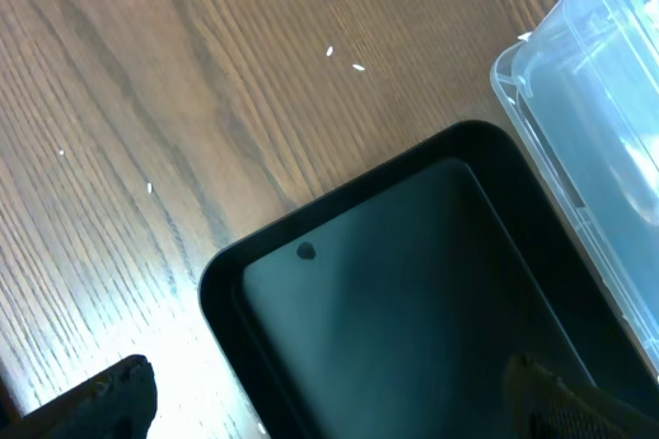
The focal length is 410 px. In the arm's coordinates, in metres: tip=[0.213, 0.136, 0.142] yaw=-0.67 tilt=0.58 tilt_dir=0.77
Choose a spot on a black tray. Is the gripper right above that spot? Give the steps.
Black tray: pixel (373, 304)
Where the gripper would land: (303, 316)
Error right in the image ≈ 0.043 m
Error up in the image ≈ 0.007 m
Image right, in the arm's axes = (cos(yaw), sin(yaw)) = (cos(-0.67), sin(-0.67)) = (0.784, -0.621)
Image up, in the arm's axes = (-sin(yaw), cos(yaw)) = (0.621, 0.784)
Move = error right · image right + error up · image up = 0.043 · (0.784, -0.621) + 0.007 · (0.621, 0.784) = (0.038, -0.021) m
New position = tip + move = (0.213, 0.136) + (0.038, -0.021) = (0.251, 0.115) m
Length of the move = √(0.038² + (-0.021)²) = 0.043 m
Lined up (within 0.02 m)? 0.043 ≥ 0.02, so no
